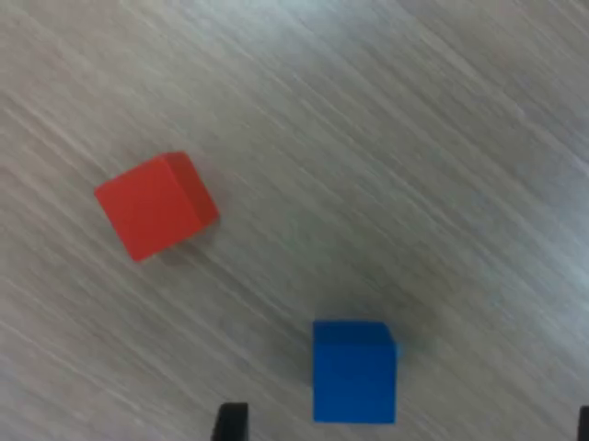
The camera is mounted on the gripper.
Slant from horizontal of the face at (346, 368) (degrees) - 3°
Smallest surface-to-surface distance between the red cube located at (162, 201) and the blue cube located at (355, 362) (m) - 0.049 meters
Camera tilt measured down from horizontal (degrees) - 82°
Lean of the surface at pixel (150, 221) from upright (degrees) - 88°
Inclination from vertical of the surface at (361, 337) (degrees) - 2°
